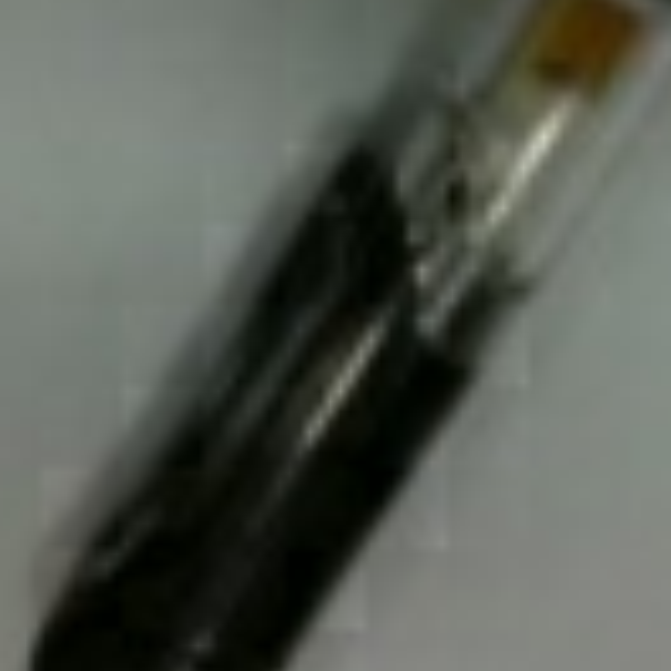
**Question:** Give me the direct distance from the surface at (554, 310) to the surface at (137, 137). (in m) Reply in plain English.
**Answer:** A string stretched from the surface at (554, 310) to the surface at (137, 137) would measure 0.03 metres.

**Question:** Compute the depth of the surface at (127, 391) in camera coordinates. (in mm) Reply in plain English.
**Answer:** From the lens, the surface at (127, 391) is about 110 millimetres away.

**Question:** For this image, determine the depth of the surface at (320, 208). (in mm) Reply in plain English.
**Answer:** The surface at (320, 208) appears at a camera distance of 98 millimetres.

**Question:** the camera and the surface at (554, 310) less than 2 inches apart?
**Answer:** No.

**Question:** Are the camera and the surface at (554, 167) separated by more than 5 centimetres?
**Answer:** Yes.

